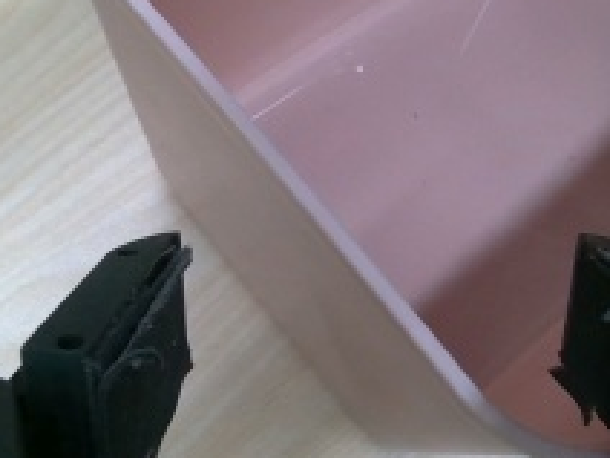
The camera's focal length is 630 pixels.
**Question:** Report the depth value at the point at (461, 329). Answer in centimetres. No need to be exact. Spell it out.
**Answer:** twenty-two centimetres

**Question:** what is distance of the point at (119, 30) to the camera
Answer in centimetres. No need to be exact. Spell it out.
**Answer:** fourteen centimetres

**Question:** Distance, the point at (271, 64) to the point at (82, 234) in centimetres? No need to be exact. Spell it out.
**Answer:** ten centimetres

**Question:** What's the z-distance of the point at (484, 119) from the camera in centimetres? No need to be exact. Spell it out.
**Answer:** twenty-five centimetres

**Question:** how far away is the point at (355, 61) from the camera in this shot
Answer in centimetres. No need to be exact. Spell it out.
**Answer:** twenty-six centimetres

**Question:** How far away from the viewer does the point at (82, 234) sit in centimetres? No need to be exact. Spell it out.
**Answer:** twenty-three centimetres

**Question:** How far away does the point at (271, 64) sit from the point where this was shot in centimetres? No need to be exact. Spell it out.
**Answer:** twenty-five centimetres

